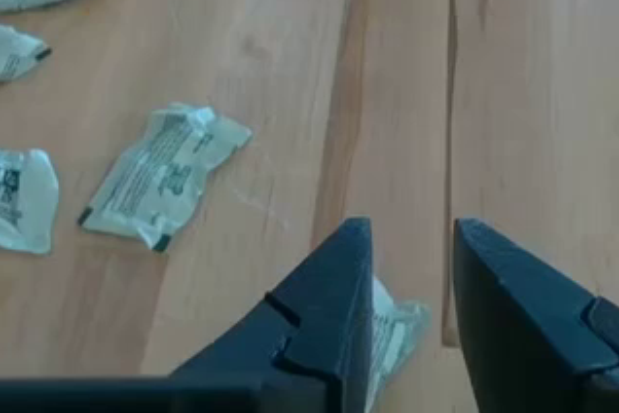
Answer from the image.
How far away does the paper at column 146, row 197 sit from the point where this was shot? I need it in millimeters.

Around 206 mm.

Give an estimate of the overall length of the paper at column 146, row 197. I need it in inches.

Around 2.1 in.

